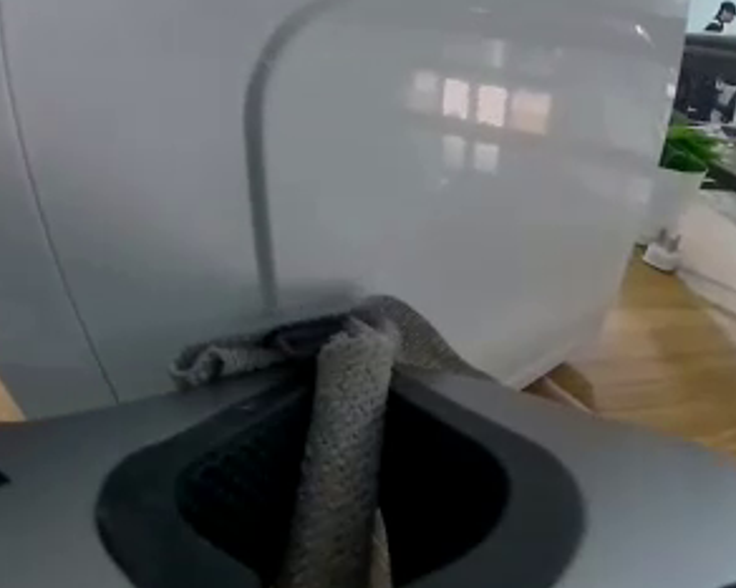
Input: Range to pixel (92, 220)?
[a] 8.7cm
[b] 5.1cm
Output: [a] 8.7cm
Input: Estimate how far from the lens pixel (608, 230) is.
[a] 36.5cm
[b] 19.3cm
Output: [b] 19.3cm
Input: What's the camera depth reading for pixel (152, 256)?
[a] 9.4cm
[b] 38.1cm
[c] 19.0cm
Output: [a] 9.4cm
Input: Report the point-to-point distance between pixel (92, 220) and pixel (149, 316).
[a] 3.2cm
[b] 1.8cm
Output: [a] 3.2cm
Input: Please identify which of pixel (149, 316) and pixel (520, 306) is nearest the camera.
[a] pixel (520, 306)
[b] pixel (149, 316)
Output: [b] pixel (149, 316)
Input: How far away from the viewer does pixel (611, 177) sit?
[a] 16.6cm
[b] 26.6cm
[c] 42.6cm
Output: [a] 16.6cm
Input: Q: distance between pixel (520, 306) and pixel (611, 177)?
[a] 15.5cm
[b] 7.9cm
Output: [b] 7.9cm
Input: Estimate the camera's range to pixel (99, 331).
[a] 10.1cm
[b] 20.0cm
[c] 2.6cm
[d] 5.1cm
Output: [a] 10.1cm
